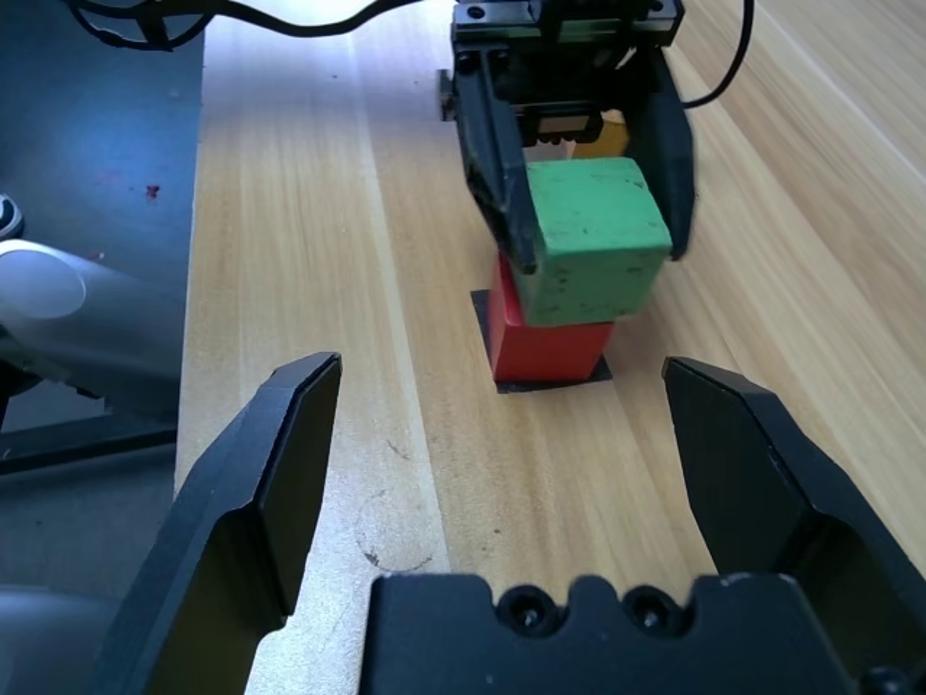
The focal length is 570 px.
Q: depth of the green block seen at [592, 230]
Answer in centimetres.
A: Roughly 16.8 centimetres
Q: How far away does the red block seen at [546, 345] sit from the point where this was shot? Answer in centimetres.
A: Roughly 20.5 centimetres
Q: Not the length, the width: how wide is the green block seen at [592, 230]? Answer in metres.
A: Roughly 0.039 metres
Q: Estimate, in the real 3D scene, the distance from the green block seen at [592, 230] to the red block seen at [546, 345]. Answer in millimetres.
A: Roughly 50 millimetres
